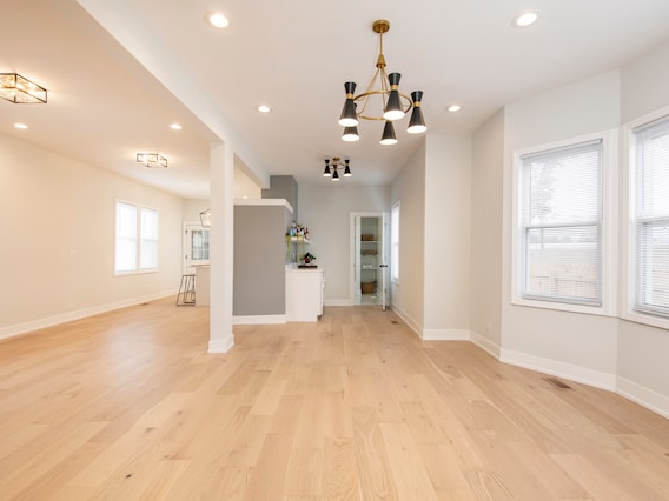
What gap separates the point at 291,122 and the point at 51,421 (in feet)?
12.3

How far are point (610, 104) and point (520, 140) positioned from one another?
2.56 feet

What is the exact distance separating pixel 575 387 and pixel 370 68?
3.48 m

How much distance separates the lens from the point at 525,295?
3509 millimetres

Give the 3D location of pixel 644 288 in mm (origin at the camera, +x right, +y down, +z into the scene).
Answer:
(2634, 325, 2702)

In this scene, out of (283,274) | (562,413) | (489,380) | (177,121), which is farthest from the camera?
(283,274)

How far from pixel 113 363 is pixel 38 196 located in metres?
3.55

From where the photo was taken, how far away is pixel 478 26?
239cm

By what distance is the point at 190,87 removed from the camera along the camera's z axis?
305cm

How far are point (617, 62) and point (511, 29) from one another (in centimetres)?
123

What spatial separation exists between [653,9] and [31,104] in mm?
5878

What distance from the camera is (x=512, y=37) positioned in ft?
8.24

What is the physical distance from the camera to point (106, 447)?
198cm

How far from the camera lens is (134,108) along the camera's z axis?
147 inches

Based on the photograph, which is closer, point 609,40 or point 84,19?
point 84,19

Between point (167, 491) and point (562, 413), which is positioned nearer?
point (167, 491)

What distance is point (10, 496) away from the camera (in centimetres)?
157

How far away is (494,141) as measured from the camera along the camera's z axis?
3.90 meters

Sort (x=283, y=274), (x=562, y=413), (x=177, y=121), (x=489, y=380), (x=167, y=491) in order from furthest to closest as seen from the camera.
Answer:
(x=283, y=274) > (x=177, y=121) > (x=489, y=380) > (x=562, y=413) > (x=167, y=491)

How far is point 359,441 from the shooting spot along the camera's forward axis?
205cm

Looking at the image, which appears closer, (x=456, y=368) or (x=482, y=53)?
(x=482, y=53)

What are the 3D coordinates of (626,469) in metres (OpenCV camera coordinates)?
(1.65, 1.24, 1.80)

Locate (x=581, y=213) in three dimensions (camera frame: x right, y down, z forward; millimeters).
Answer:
(2430, -366, 3136)
